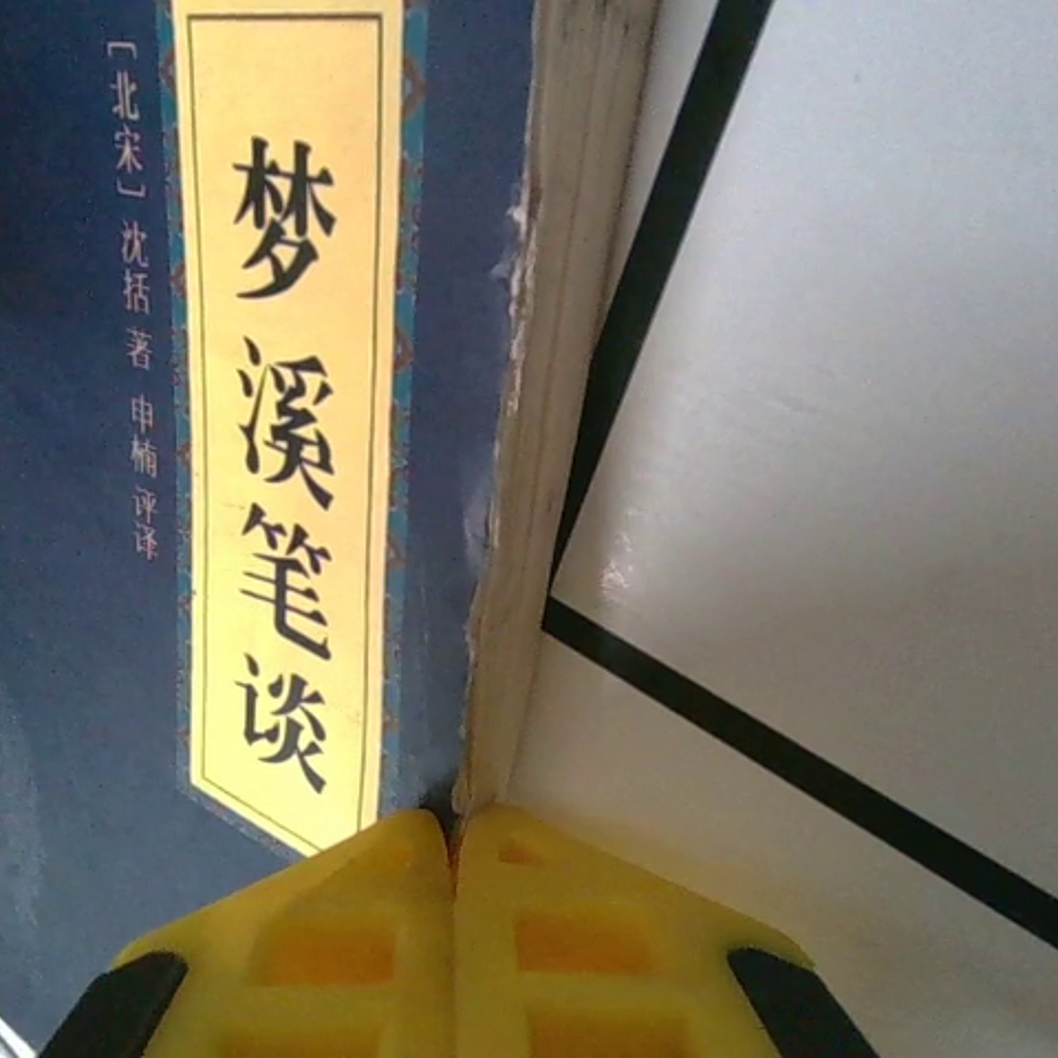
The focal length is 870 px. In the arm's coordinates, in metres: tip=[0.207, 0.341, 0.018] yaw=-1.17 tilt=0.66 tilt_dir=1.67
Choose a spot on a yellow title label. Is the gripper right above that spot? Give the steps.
Yellow title label: pixel (289, 87)
Spot straight below the gripper: (448, 859)
Error right in the picture ≈ -0.010 m
Error up in the picture ≈ 0.076 m
Picture right, in the arm's axes = (cos(yaw), sin(yaw)) = (cos(-1.17), sin(-1.17)) = (0.390, -0.921)
Picture up, in the arm's axes = (-sin(yaw), cos(yaw)) = (0.921, 0.390)
Move = error right × picture right + error up × picture up = -0.010 × (0.390, -0.921) + 0.076 × (0.921, 0.390) = (0.066, 0.039) m
Target = tip + move = (0.207, 0.341) + (0.066, 0.039) = (0.273, 0.380) m
Length of the move = √(0.066² + 0.039²) = 0.077 m
Lined up (within 0.02 m)? 0.077 ≥ 0.02, so no
